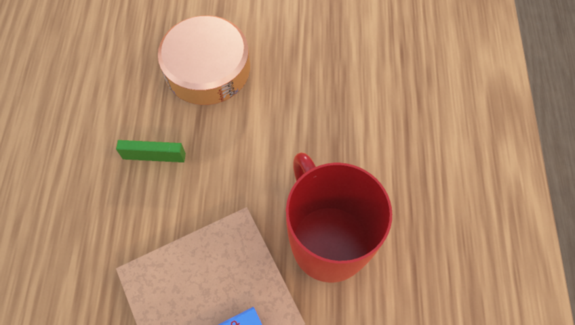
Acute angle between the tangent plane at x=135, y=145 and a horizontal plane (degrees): 0°
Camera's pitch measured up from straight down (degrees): 24°
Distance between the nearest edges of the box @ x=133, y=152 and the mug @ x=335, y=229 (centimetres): 10.4 centimetres
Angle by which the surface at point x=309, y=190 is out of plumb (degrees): 3°
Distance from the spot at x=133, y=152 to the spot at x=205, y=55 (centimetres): 11.1 centimetres
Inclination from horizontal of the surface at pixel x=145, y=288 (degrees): 0°
